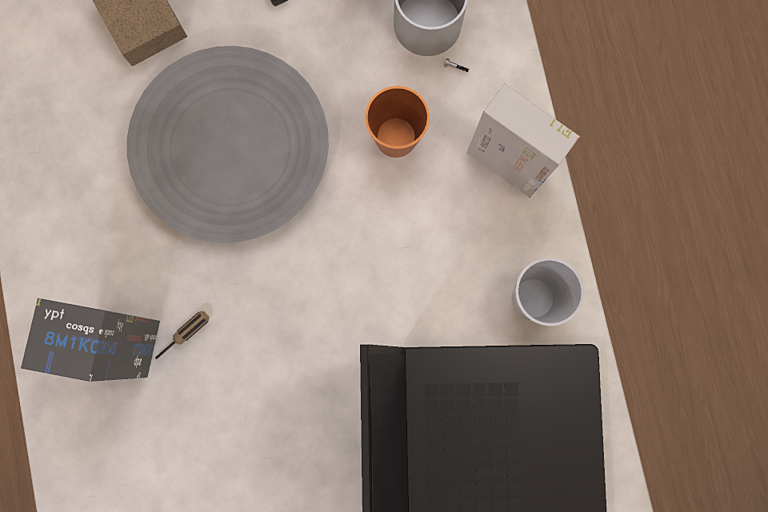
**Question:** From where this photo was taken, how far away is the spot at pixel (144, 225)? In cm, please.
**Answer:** 101.9 centimeters

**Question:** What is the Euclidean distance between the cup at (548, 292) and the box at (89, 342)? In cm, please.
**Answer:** 53.0 centimeters

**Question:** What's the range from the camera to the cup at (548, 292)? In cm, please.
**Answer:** 100.5 centimeters

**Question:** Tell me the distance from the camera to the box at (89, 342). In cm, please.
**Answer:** 80.2 centimeters

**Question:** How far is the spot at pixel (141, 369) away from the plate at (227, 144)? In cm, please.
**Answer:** 29.3 centimeters

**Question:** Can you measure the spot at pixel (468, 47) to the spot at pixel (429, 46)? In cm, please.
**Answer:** 6.3 centimeters

